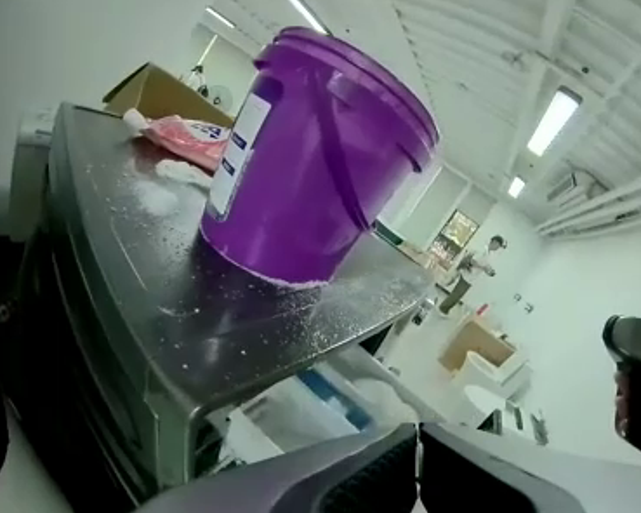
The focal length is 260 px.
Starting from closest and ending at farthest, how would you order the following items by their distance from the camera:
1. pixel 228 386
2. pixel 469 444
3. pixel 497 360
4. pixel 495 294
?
pixel 469 444 < pixel 228 386 < pixel 497 360 < pixel 495 294

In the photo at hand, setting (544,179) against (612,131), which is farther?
(544,179)

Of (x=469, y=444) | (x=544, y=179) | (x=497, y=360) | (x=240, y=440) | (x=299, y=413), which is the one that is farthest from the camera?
(x=544, y=179)

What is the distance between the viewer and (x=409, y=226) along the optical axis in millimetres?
4467

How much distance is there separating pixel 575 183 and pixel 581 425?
267.1 cm

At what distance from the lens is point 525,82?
1725 mm

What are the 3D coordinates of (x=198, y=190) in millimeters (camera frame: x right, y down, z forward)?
(-137, -74, 303)

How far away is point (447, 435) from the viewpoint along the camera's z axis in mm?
75

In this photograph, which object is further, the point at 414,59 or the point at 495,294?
the point at 495,294

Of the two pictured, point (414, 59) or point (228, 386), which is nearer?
point (228, 386)

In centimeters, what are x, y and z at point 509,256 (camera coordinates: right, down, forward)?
(304.8, -8.4, 356.4)

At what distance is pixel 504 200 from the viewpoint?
12.081 feet

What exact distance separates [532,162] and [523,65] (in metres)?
1.81

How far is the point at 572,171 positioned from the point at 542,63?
71.26 inches

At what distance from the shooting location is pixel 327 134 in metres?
0.16

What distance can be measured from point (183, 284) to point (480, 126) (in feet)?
13.57

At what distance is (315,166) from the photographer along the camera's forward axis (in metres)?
0.17

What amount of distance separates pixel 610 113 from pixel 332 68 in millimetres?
2598

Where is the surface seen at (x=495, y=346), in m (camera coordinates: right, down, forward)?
(1.733, 0.908, 2.138)

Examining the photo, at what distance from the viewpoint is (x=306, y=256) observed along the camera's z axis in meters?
0.21

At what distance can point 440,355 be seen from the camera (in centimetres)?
243.9

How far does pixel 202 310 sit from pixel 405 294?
0.873 feet

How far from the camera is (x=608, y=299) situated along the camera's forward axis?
125.2 centimetres
